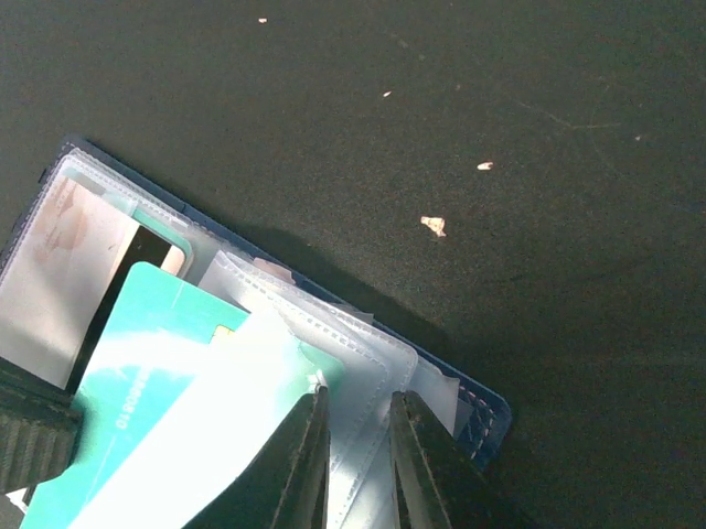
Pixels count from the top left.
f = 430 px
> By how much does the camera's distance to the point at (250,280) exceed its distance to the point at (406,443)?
About 26 millimetres
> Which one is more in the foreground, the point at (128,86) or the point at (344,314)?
The point at (344,314)
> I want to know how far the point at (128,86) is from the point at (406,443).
About 139 millimetres
